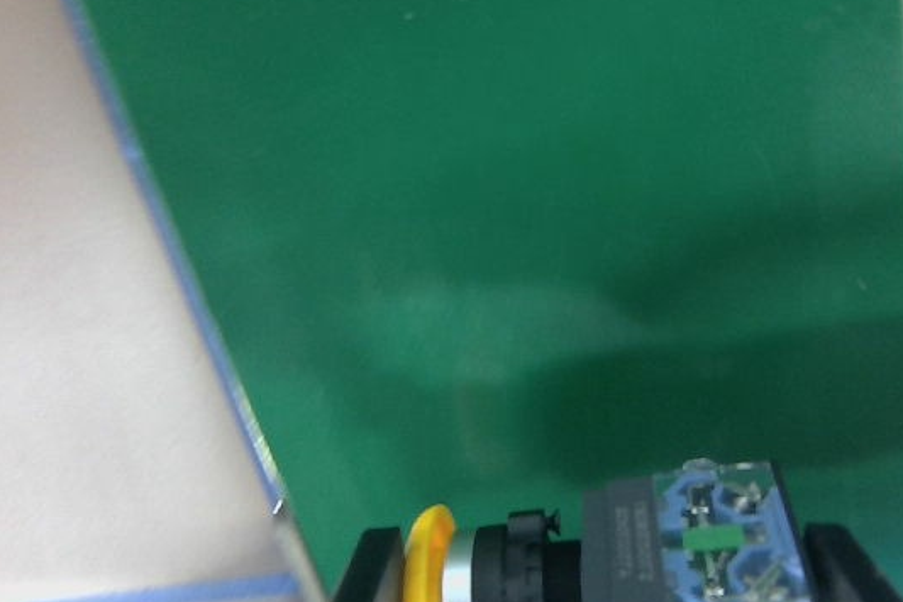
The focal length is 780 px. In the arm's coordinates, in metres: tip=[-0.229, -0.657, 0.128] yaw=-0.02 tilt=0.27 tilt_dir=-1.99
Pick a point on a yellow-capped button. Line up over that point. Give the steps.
Yellow-capped button: pixel (668, 545)
Spot straight below the gripper: (598, 557)
Gap right in the image ≈ 0.013 m
Gap up in the image ≈ 0.014 m
Image right, in the arm's axes = (cos(yaw), sin(yaw)) = (cos(-0.02), sin(-0.02)) = (1.000, -0.020)
Image up, in the arm's axes = (-sin(yaw), cos(yaw)) = (0.020, 1.000)
Move = gap right · image right + gap up · image up = 0.013 · (1.000, -0.020) + 0.014 · (0.020, 1.000) = (0.013, 0.014) m
Goal = tip + move = (-0.229, -0.657) + (0.013, 0.014) = (-0.216, -0.643) m
Length of the move = √(0.013² + 0.014²) = 0.019 m
Lined up to begin with (within 0.02 m)? 0.019 < 0.02, so yes
